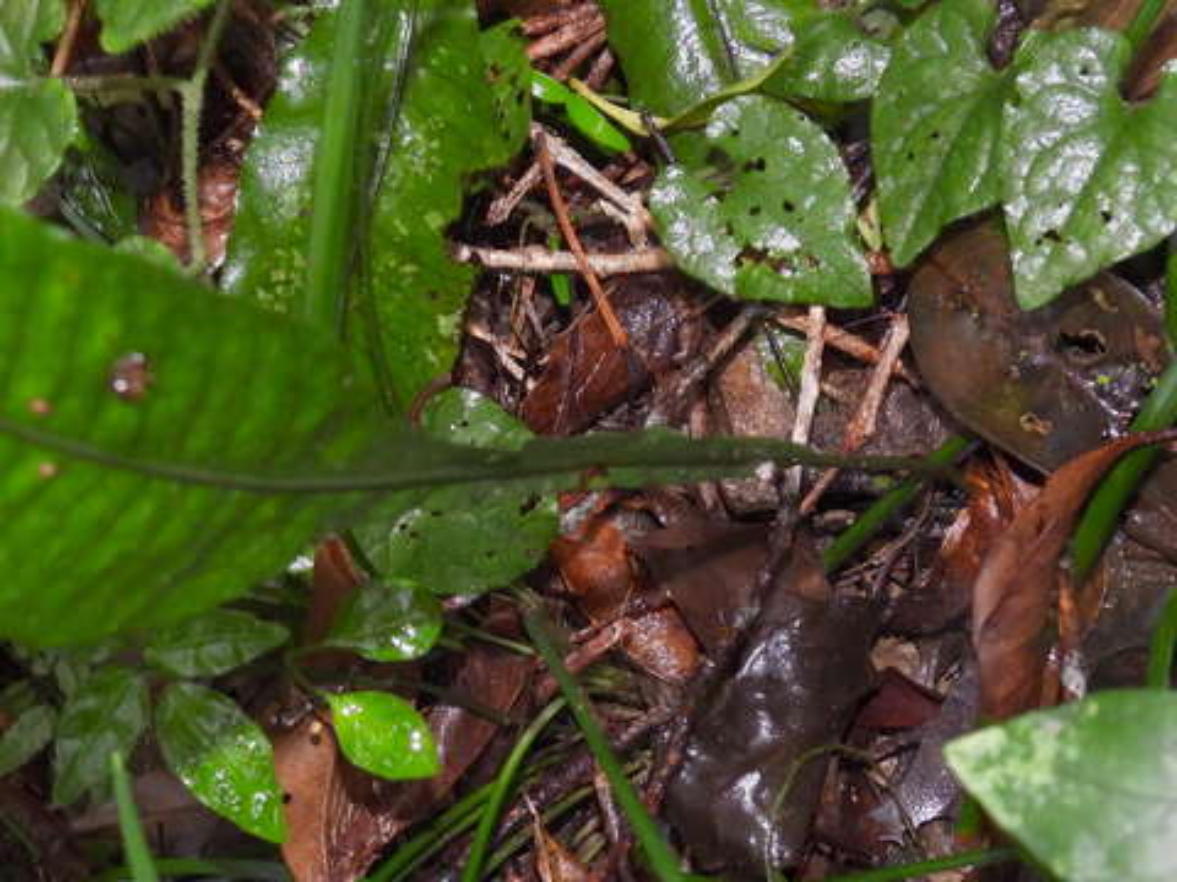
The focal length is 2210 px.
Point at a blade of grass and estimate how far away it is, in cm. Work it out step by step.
Location: (886, 508)
Edge pixels: (822, 564), (967, 439)
Size in pixels = sqrt((967 - 822)^2 + (564 - 439)^2) = 191 px
Actual size ≈ 4.6 cm
Depth = focal length * actual size / size in pixels = 2210 * 4.6 / 191 = 53.2 cm
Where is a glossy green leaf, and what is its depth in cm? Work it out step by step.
Location: (766, 211)
Edge pixels: (707, 126), (859, 305)
Size in pixels = sqrt((859 - 707)^2 + (305 - 126)^2) = 235 px
Actual size ≈ 5.7 cm
Depth = focal length * actual size / size in pixels = 2210 * 5.7 / 235 = 53.6 cm
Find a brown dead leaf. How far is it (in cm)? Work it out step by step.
Location: (604, 363)
Edge pixels: (530, 427), (678, 295)
Size in pixels = sqrt((678 - 530)^2 + (427 - 295)^2) = 198 px
Actual size ≈ 5.0 cm
Depth = focal length * actual size / size in pixels = 2210 * 5.0 / 198 = 55.8 cm
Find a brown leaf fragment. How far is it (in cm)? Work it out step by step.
Location: (773, 726)
Edge pixels: (714, 868), (820, 564)
Size in pixels = sqrt((820 - 714)^2 + (868 - 564)^2) = 322 px
Actual size ≈ 7.6 cm
Depth = focal length * actual size / size in pixels = 2210 * 7.6 / 322 = 52.2 cm
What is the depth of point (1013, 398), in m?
0.525
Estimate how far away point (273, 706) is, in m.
0.535
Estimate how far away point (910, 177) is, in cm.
51.4
